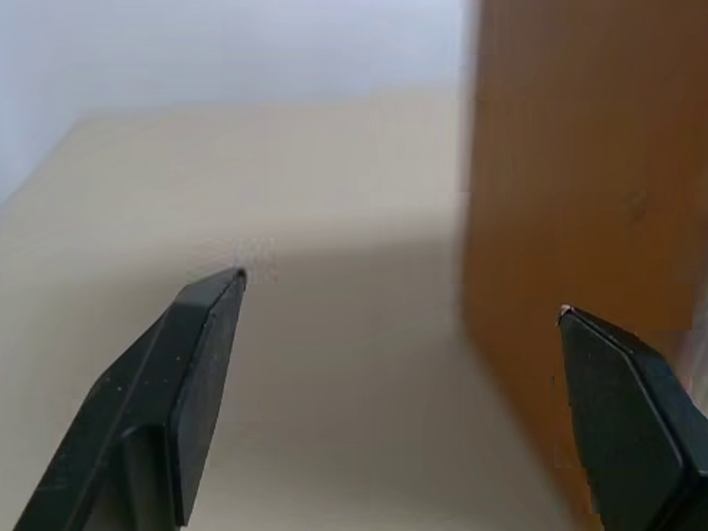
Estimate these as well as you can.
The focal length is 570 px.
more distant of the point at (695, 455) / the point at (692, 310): The point at (692, 310).
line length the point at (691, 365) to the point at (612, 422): 0.08 m.
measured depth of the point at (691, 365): 0.15 m.
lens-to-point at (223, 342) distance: 0.09 m.
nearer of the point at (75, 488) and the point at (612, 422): The point at (75, 488).
